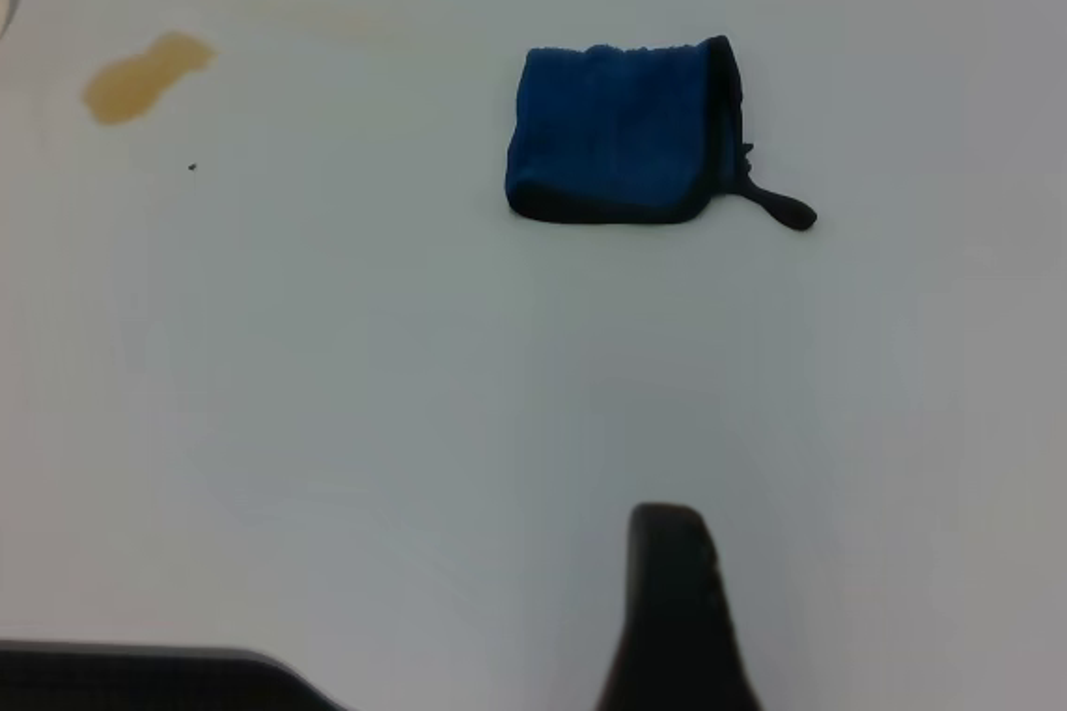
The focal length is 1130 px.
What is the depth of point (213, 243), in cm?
57.0
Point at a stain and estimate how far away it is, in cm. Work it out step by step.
Pixel: (146, 77)
Endpoints: (90, 113), (200, 39)
Size in the image = √((200 − 90)² + (113 − 39)²) = 133 px
True size ≈ 7.4 cm
Depth = focal length × true size / size in the image = 1130 × 7.4 / 133 = 62.9 cm
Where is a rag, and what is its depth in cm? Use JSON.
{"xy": [618, 133], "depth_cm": 58.6}
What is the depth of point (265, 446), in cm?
51.0
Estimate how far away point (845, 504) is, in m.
0.49
